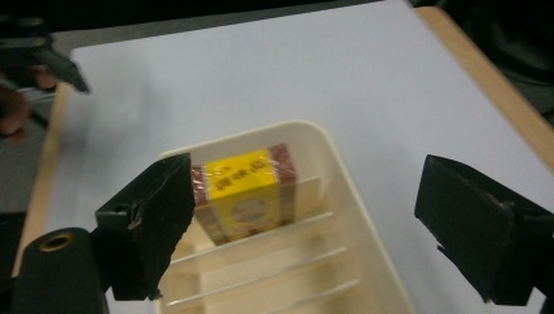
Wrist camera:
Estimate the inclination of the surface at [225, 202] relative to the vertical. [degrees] 5
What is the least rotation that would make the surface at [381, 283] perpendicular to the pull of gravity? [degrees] 77
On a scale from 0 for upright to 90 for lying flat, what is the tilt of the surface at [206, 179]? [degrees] 87
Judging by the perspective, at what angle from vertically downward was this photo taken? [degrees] 31
